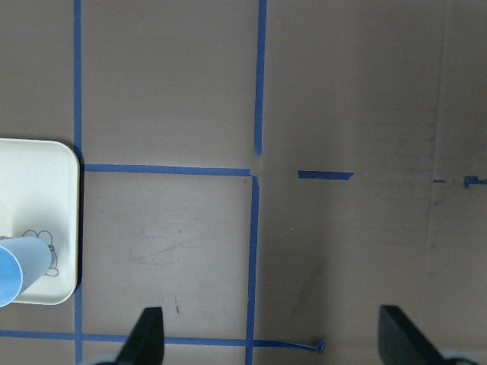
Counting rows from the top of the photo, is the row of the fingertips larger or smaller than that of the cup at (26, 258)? Larger
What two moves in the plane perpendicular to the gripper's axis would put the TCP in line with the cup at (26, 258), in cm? Left: 27.2 cm, then down: 5.7 cm
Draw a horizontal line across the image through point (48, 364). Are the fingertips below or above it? Above
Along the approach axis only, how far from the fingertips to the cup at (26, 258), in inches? 9.9 in
